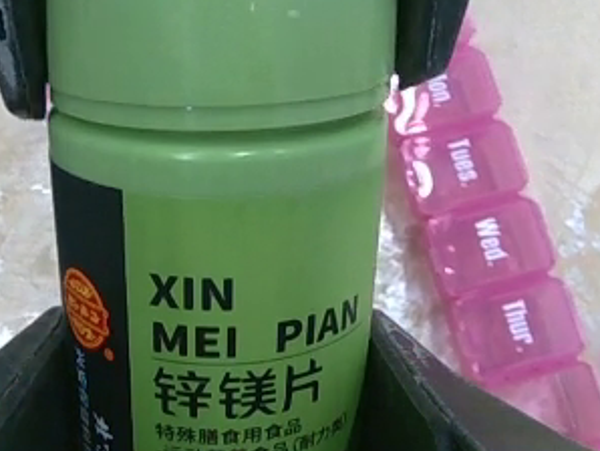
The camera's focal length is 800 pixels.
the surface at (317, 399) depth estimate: 11.3 centimeters.
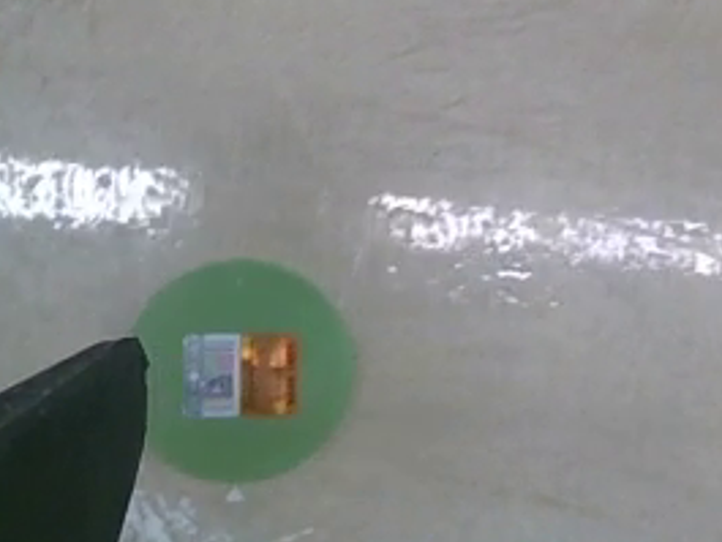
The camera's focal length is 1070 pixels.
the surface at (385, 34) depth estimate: 26.5 centimeters.
